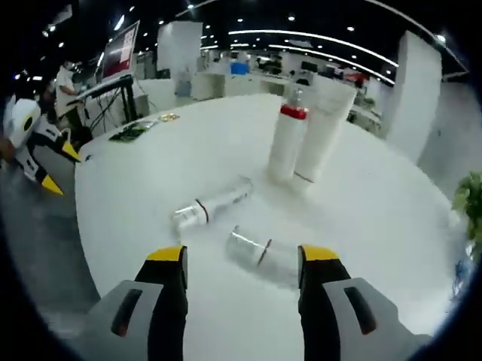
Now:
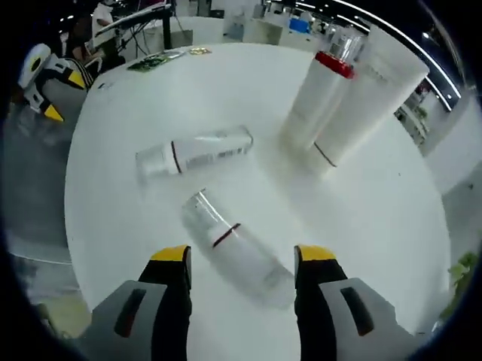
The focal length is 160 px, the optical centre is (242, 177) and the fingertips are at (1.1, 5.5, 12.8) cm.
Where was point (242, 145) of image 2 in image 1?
[247, 191]
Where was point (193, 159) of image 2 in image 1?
[217, 209]
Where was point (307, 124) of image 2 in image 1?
[285, 162]
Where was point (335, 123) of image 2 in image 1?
[305, 153]
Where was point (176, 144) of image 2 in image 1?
[201, 200]
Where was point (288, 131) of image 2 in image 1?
[273, 171]
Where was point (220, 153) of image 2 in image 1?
[234, 200]
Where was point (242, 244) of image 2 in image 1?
[277, 257]
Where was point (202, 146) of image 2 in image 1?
[221, 198]
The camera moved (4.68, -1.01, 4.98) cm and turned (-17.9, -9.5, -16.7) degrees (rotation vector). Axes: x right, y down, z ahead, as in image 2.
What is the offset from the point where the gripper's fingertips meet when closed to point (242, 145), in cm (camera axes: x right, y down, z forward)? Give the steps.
Same point in image 1: (247, 191)
Lens distortion: small
Corrected for the turn = (247, 191) rotated by (17.9, 9.5, 16.7) degrees = (277, 146)
Parallax in x = 277 - 242 = 35 px
Pixels from centre = 277 - 242 = 35 px
Depth = (focal length · move right - pixels from centre · move ahead) / parallax = (160 · 4.68 - 35 · 4.98) / 35 = (748.8 - 174.3) / 35 = 574.5 / 35 = 16.4 cm
Right of the camera = (x - centre x) · depth / focal length = (242 - 242) · 16.4 / 160 = 0.0 cm
Down from the camera = (y - centre y) · depth / focal length = (145 - 177) · 16.4 / 160 = -3.3 cm
From the fingertips = (right, down, depth) - fingertips = (0.0, -3.3, 16.4) - (1.1, 5.5, 12.8) = (-1.1, -8.8, 3.6) cm
Between the fingers? no
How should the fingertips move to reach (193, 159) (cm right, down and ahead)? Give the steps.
Same point in image 1: (217, 209)
Lens distortion: small
Corrected for the turn = (217, 209) rotated by (17.9, 9.5, 16.7) degrees = (243, 154)
Parallax in x = 243 - 193 = 50 px
Pixels from centre = 243 - 242 = 1 px
Depth = (focal length · move right - pixels from centre · move ahead) / parallax = (160 · 4.68 - 1 · 4.98) / 50 = (748.8 - 4.98) / 50 = 743.82 / 50 = 14.9 cm
Right of the camera ≈ -4.8 cm
Down from the camera ≈ -1.7 cm
From the fingertips = (right, down, depth) - fingertips = (-4.8, -1.7, 14.9) - (1.1, 5.5, 12.8) = (-5.9, -7.2, 2.1) cm
Between the fingers? no
